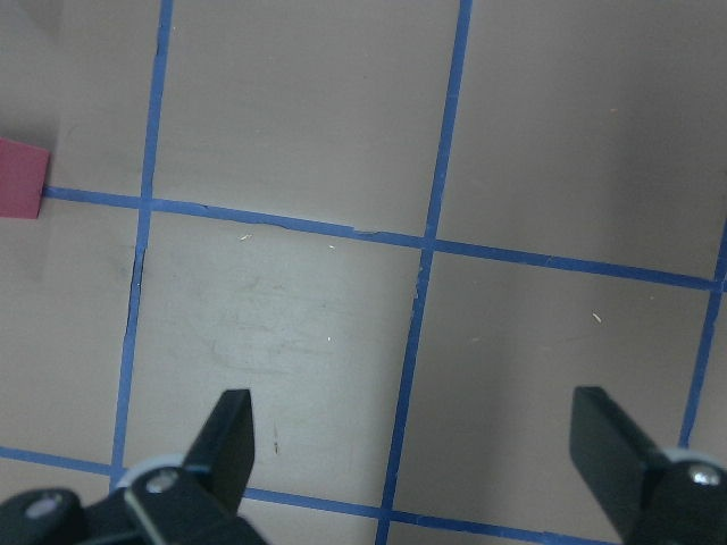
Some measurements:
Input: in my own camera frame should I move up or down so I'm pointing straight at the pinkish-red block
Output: up
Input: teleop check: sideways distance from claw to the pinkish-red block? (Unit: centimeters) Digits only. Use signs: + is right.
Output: -29.3
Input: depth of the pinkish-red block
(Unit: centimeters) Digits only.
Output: 41.8
